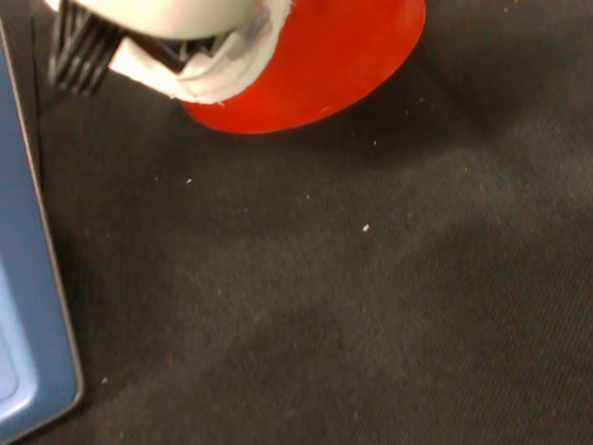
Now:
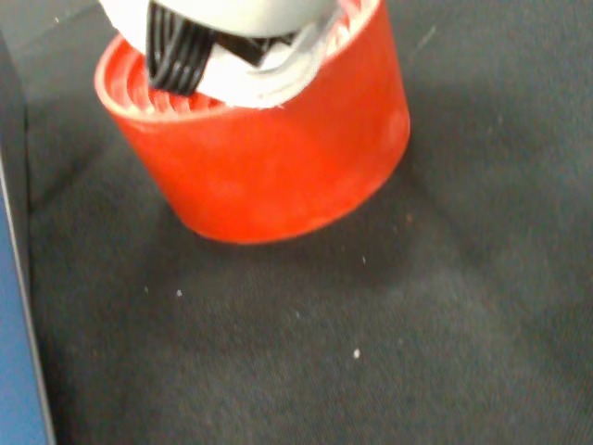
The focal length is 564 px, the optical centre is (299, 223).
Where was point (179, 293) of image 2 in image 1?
[189, 181]
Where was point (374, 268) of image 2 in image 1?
[385, 149]
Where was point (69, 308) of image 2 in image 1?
[81, 198]
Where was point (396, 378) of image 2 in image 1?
[404, 246]
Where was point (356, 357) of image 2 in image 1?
[365, 231]
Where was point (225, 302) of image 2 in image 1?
[235, 187]
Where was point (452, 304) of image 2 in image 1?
[463, 178]
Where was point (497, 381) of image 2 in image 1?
[505, 244]
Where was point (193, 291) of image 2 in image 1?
[203, 179]
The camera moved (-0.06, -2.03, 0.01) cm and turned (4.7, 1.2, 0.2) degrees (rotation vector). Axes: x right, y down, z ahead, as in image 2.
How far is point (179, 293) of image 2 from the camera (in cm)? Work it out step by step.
In image 1: (189, 181)
Lens distortion: small
Without the rotation = (189, 181) rotated by (-4.7, -1.2, -0.2) degrees = (177, 228)
Disparity in y = 228 − 293 = -65 px
Pixels from centre = 228 − 223 = 5 px
Depth = (focal length × move down − pixels from centre × move ahead) / disparity = (564 × (-2.03) − 5 × 0.01) / (-65) = (-1144.92 − 0.05) / (-65) = -1144.97 / (-65) = 17.6 cm
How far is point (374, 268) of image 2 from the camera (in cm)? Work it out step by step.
In image 1: (385, 149)
Lens distortion: small
Without the rotation = (385, 149) rotated by (-4.7, -1.2, -0.2) degrees = (372, 196)
Disparity in y = 196 − 268 = -72 px
Pixels from centre = 196 − 223 = -27 px
Depth = (focal length × move down − pixels from centre × move ahead) / disparity = (564 × (-2.03) − (-27) × 0.01) / (-72) = (-1144.92 − (-0.27)) / (-72) = -1144.65 / (-72) = 15.9 cm
